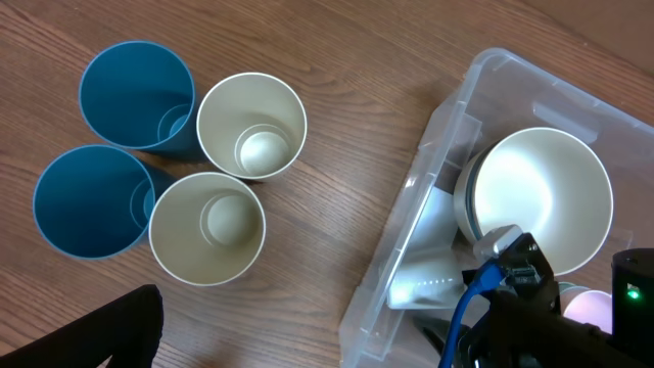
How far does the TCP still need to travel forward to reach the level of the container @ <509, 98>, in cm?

33.4 cm

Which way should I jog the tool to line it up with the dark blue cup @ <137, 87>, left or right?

left

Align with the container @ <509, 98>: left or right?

right

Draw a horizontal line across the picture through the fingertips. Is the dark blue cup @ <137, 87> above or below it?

above

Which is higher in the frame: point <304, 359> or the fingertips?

the fingertips

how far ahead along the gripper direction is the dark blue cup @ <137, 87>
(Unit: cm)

26.5 cm

